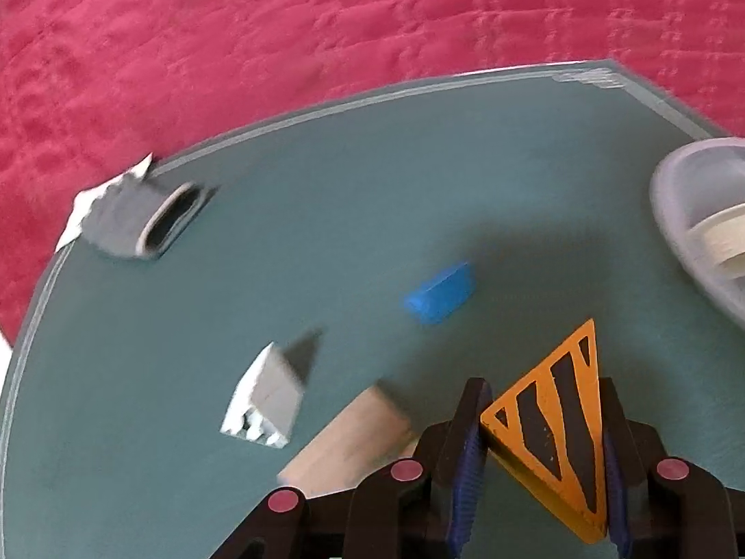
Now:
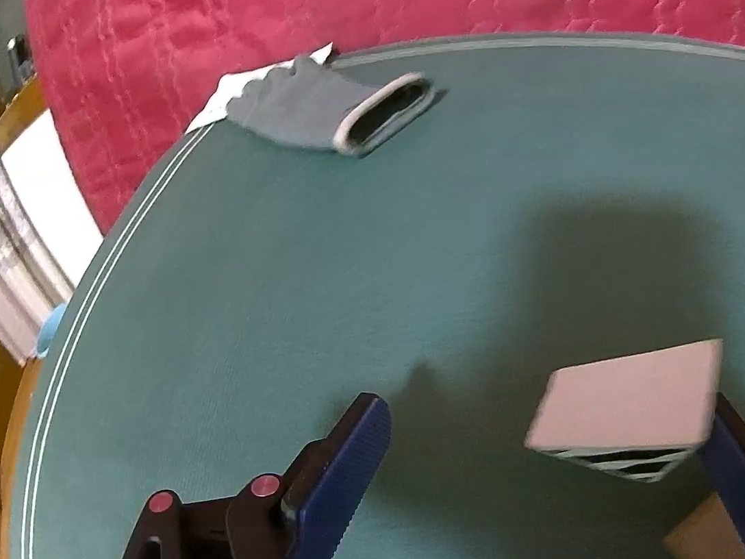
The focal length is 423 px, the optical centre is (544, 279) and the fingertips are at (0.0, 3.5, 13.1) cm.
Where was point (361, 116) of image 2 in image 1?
[153, 227]
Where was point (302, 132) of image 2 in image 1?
[123, 244]
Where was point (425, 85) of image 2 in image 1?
[197, 190]
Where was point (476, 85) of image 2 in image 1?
[239, 177]
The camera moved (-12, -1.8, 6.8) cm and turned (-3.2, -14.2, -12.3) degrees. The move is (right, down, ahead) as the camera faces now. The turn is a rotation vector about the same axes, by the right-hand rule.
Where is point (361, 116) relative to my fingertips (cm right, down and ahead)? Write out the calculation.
Match in image 1: (153, 227)
Lens distortion: too large to triangulate
Estimated depth ≈ 21.3 cm
Right of the camera ≈ -10.5 cm
Down from the camera ≈ -9.3 cm
From the fingertips = (right, down, depth) - fingertips = (-10.5, -9.3, 21.3) - (0.0, 3.5, 13.1) = (-10.5, -12.8, 8.2) cm
Would closing now pinch that exact spot? no
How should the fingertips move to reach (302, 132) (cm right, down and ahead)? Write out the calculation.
Match in image 1: (123, 244)
Lens distortion: too large to triangulate
Estimated depth ≈ 22.6 cm
Right of the camera ≈ -15.4 cm
Down from the camera ≈ -9.4 cm
From the fingertips = (right, down, depth) - fingertips = (-15.4, -9.4, 22.6) - (0.0, 3.5, 13.1) = (-15.4, -12.9, 9.5) cm
Would closing now pinch that exact spot? no
